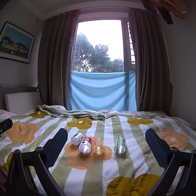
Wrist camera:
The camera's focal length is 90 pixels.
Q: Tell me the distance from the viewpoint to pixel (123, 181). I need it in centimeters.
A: I'd estimate 23 cm.
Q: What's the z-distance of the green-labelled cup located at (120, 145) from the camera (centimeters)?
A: 41 cm from the camera.
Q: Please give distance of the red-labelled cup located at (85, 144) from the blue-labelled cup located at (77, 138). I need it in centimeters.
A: Estimated: 8 cm.
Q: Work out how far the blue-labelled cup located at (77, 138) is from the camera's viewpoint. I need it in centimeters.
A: It's roughly 49 cm from the lens.
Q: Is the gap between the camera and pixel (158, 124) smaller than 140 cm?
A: yes
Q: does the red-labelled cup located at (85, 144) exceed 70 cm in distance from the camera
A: no
